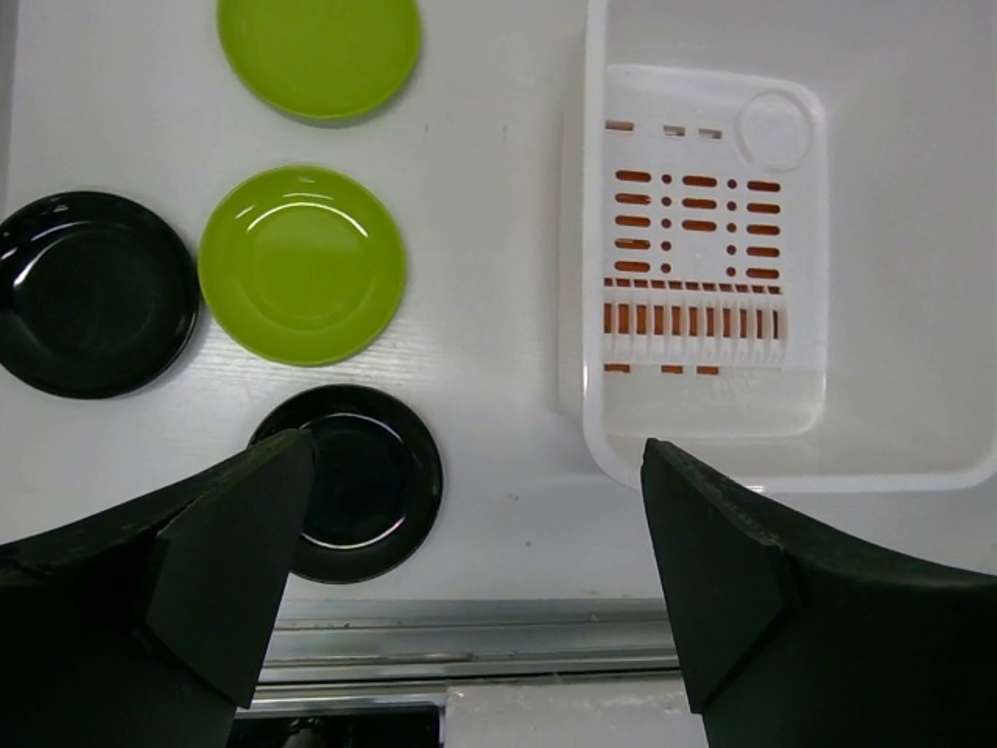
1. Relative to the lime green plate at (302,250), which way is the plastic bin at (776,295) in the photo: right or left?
Right
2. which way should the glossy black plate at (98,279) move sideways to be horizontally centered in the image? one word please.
Right
